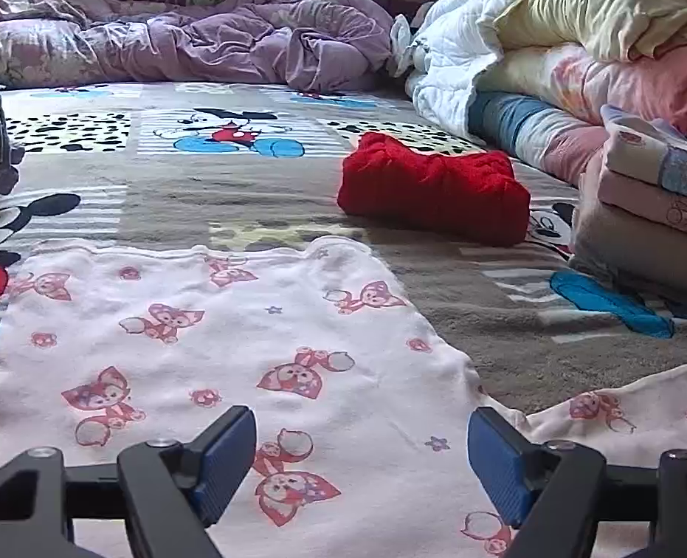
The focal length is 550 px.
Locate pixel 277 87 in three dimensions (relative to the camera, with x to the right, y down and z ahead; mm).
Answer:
(-173, -492, 1352)

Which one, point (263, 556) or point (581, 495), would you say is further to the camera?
point (263, 556)

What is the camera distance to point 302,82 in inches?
52.71

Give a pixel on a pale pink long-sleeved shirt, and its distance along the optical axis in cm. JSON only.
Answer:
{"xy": [229, 348], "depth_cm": 31.2}

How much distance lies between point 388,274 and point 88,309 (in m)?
0.23

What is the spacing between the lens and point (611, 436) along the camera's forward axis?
0.913ft

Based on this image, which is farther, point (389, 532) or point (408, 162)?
point (408, 162)

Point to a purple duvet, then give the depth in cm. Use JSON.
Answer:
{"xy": [155, 38], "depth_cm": 127.6}

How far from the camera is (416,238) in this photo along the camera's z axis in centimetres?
51.0

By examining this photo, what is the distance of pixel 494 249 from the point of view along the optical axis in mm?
513

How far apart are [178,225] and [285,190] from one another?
0.15m

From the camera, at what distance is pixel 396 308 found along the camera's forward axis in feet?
1.25

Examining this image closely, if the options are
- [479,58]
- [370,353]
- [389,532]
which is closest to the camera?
[389,532]

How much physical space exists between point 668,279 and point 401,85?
1.15 metres

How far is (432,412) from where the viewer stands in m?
0.29

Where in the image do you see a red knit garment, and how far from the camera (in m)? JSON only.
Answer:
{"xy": [434, 186], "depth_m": 0.514}

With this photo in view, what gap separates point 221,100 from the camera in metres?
1.10

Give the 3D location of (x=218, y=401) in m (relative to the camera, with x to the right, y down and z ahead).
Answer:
(-0.063, 0.061, 0.269)

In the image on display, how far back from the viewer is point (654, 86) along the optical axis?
643mm

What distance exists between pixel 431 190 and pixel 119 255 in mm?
289
